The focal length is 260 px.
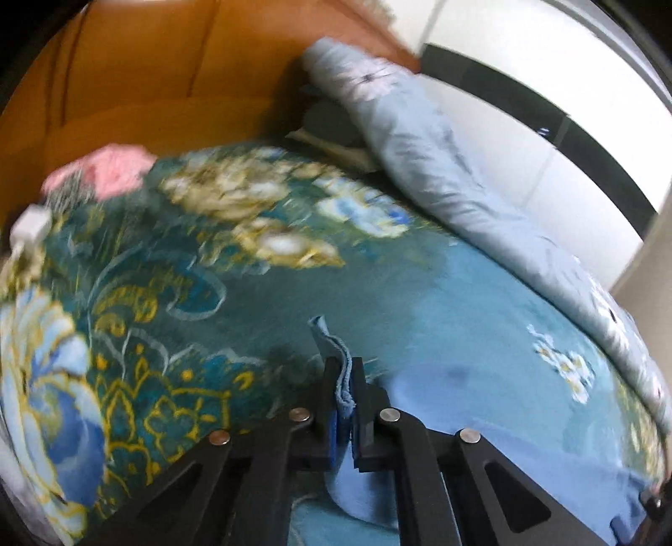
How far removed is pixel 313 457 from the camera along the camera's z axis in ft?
0.205

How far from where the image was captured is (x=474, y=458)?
5.3cm

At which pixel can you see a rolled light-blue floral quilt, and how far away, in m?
(441, 168), 0.477 m

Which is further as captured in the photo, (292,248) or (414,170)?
(414,170)

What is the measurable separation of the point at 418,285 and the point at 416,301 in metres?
0.034

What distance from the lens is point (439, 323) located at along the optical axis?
272mm

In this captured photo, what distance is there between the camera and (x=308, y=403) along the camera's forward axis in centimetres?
9.0

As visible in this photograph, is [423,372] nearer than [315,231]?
Yes

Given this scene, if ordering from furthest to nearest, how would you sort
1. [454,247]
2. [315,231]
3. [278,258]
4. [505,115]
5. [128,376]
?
[505,115] → [454,247] → [315,231] → [278,258] → [128,376]

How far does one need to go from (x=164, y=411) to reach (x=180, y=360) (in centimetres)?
4.0

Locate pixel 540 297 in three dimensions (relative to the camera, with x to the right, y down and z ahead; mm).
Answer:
(440, 5, 442)

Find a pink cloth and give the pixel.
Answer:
(109, 168)

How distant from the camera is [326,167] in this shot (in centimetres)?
52.0

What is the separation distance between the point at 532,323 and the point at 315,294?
1.250ft

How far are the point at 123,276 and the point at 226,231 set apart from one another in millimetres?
130

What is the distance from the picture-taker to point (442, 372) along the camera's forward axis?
0.699ft

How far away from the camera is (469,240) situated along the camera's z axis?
47.9cm

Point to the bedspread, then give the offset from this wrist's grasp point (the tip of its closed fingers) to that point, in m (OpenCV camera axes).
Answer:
(294,294), offset (-0.042, -0.036, 0.106)

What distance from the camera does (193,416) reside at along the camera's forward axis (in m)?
0.126

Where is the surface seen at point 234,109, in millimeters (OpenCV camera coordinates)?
(-233, -412, 425)
